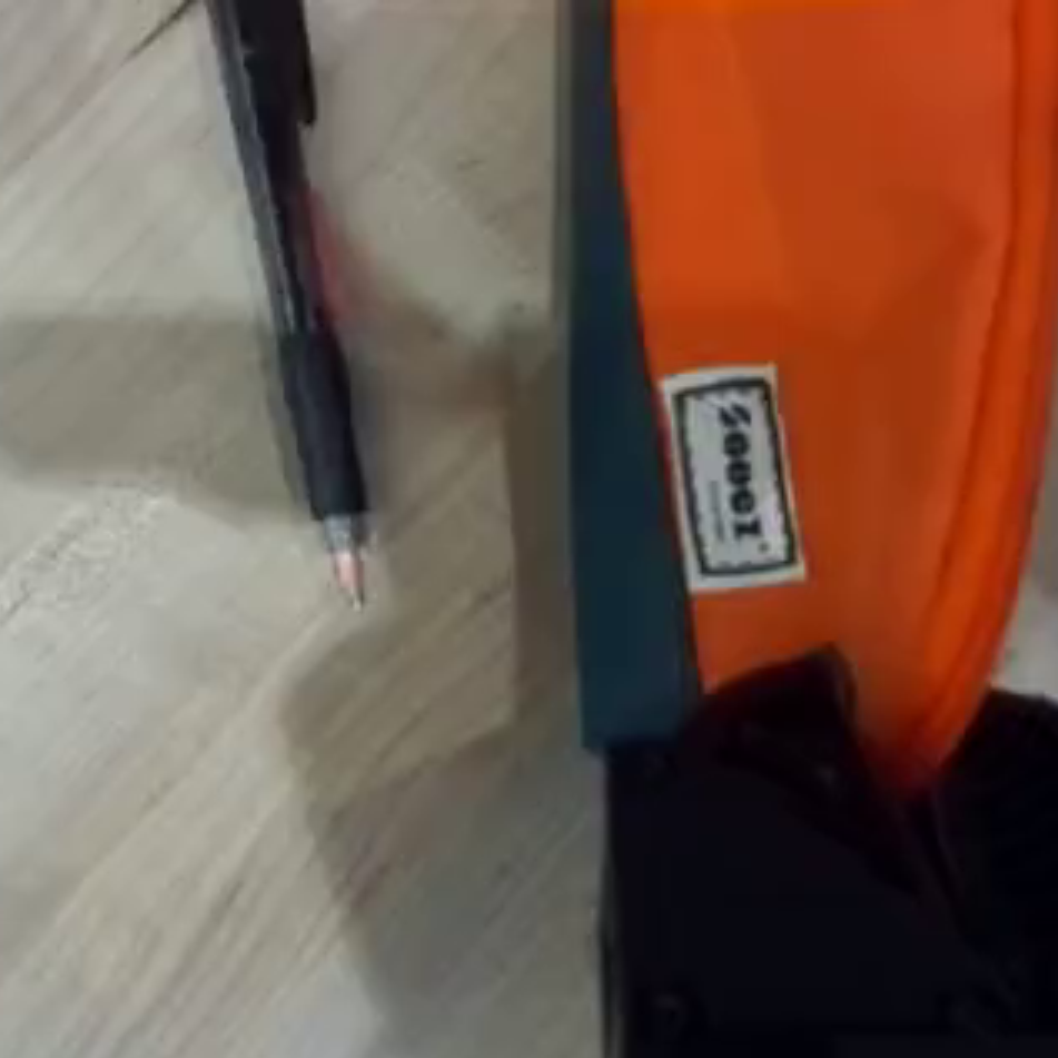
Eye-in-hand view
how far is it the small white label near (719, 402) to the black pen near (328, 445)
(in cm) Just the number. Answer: 7.5
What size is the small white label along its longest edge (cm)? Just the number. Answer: 3.4
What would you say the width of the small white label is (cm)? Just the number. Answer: 1.8
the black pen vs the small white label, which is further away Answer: black pen
